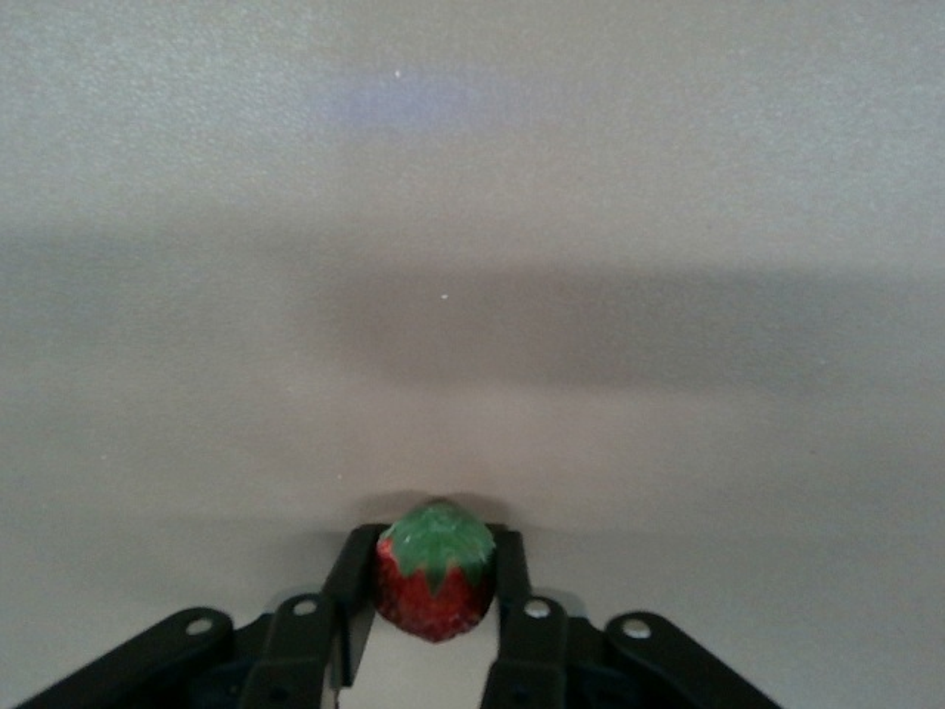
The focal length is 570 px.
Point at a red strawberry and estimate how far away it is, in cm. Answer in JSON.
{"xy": [434, 575], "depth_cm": 13.5}
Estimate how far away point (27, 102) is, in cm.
12.7
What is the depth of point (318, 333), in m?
0.142
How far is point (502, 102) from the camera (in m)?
0.129
